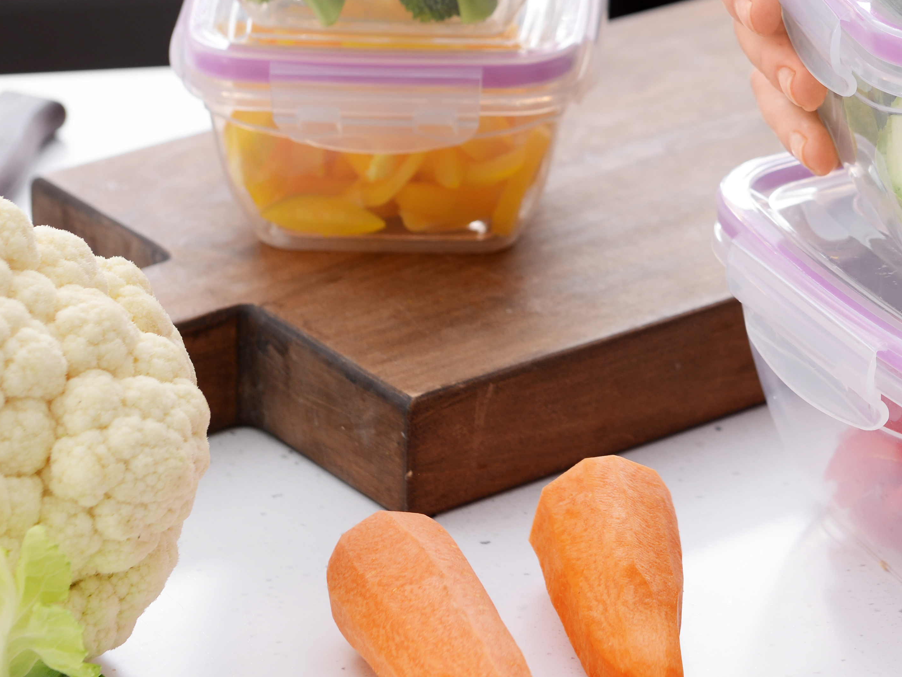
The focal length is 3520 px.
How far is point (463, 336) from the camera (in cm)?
103.2
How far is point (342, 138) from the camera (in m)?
1.075
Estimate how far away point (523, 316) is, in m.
1.047
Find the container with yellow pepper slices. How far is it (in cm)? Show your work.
Pixel: (388, 117)
Edge pixels: (215, 131), (584, 84)
Apparent span = sqrt((584 - 215)^2 + (131 - 84)^2) = 372 px
Real span ≈ 11.4 cm
Depth = focal length * real span / apparent span = 3520 * 11.4 / 372 = 107.9 cm
